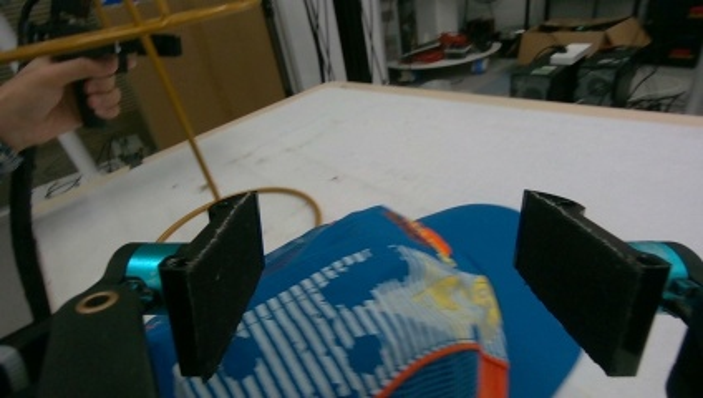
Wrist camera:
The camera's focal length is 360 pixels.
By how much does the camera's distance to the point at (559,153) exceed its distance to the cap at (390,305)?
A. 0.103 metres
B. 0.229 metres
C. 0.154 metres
B
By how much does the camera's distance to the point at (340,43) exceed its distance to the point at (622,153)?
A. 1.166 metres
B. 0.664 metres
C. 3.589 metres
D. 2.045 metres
A
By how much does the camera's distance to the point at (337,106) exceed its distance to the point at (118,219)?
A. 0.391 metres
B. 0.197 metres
B
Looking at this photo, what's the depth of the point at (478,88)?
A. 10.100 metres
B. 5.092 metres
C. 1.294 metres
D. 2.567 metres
D
